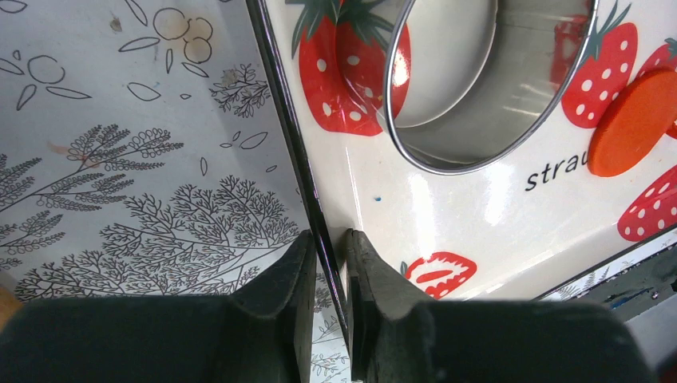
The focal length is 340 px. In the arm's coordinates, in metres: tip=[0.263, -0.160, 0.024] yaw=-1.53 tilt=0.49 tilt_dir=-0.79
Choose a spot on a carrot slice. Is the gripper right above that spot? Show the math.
Carrot slice: at (638, 117)
Spot straight below the gripper: (333, 236)
Gap right in the picture: about 0.182 m
Gap up in the picture: about 0.032 m
Picture right, in the arm's axes = (cos(yaw), sin(yaw)) = (cos(-1.53), sin(-1.53)) = (0.041, -0.999)
Picture up, in the arm's axes = (-sin(yaw), cos(yaw)) = (0.999, 0.041)
Move = gap right * picture right + gap up * picture up = 0.182 * (0.041, -0.999) + 0.032 * (0.999, 0.041) = (0.039, -0.181) m
Target = tip + move = (0.263, -0.160) + (0.039, -0.181) = (0.302, -0.341) m
Distance to move = sqrt(0.039^2 + (-0.181)^2) = 0.185 m
Lined up (within 0.02 m)? 0.185 >= 0.02, so no
